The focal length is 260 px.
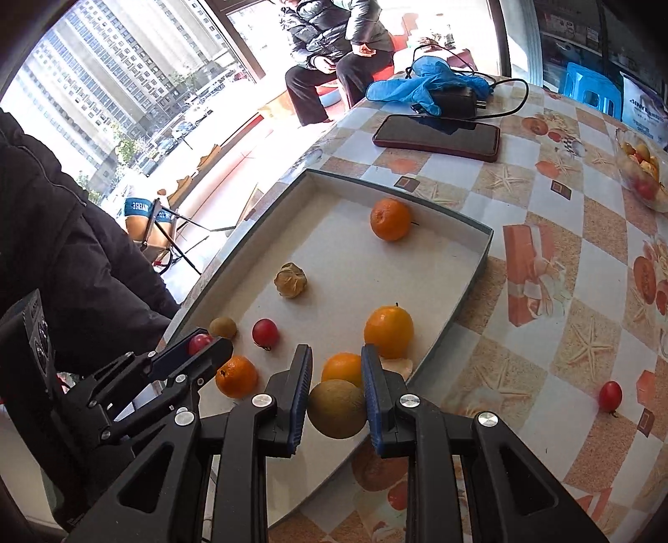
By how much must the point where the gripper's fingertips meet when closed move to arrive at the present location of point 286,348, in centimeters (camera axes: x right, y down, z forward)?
(-4.4, 1.8, 8.5)

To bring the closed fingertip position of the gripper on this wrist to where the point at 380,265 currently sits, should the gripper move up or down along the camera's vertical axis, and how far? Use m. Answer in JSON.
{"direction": "up", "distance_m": 0.054}

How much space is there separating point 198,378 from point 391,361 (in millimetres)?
122

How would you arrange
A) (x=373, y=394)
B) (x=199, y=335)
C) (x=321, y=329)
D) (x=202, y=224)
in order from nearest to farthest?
(x=373, y=394)
(x=199, y=335)
(x=321, y=329)
(x=202, y=224)

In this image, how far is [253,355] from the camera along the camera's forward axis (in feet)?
0.731

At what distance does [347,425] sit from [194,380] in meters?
0.093

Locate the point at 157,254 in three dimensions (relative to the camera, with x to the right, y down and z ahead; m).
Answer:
(-0.777, -0.135, 0.920)

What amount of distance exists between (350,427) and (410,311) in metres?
0.116

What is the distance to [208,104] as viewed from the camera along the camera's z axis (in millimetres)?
1465

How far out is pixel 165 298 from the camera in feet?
2.054

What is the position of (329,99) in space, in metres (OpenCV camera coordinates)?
(-0.051, -1.279, 1.440)

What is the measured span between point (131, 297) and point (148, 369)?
0.406 m

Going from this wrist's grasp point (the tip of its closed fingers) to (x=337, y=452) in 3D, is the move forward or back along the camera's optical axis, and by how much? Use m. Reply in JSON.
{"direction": "forward", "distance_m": 0.033}

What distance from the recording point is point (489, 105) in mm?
267

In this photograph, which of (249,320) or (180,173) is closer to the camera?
(249,320)

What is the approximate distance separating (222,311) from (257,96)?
1.692 meters

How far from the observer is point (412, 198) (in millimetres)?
199

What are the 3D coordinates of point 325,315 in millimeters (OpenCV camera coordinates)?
(-9, 25, 215)

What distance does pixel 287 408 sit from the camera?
78 mm

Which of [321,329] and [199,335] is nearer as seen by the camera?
[199,335]

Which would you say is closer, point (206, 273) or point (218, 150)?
point (206, 273)

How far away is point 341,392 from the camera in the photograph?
99 mm

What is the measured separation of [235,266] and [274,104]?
164.1 centimetres

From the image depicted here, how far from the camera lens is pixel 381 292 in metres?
0.207

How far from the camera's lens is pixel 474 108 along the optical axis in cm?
24.8

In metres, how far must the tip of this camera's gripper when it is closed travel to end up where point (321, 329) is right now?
0.083

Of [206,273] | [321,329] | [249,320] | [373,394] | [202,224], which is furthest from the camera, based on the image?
[202,224]
